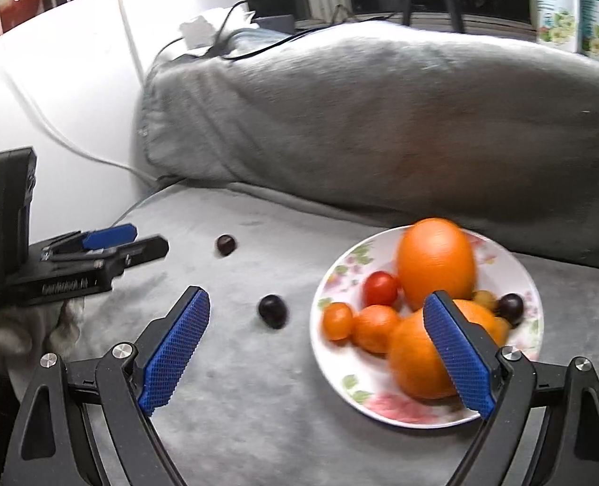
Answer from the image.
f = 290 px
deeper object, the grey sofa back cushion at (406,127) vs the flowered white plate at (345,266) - The flowered white plate.
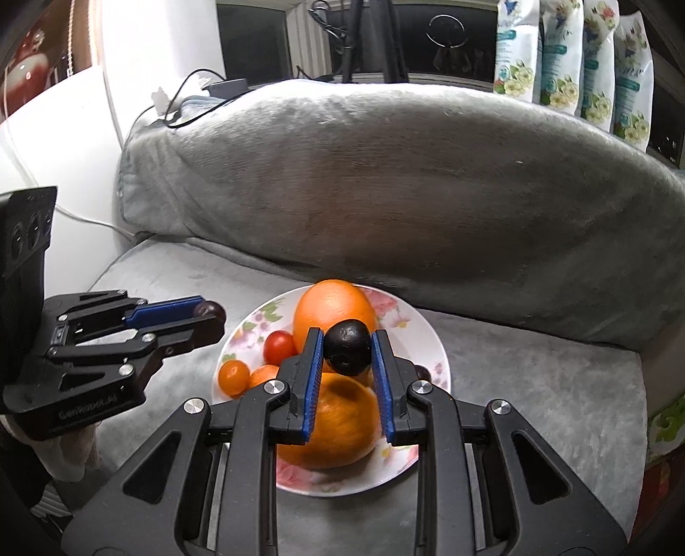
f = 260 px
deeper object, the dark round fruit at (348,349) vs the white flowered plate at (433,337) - The white flowered plate.
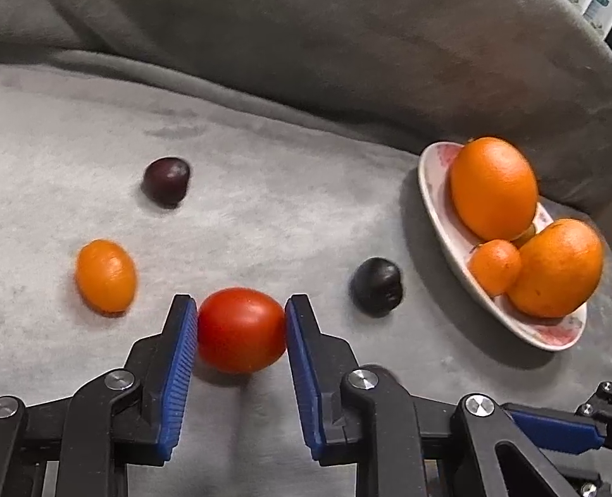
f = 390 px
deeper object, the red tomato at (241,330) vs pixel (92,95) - Pixel (92,95).
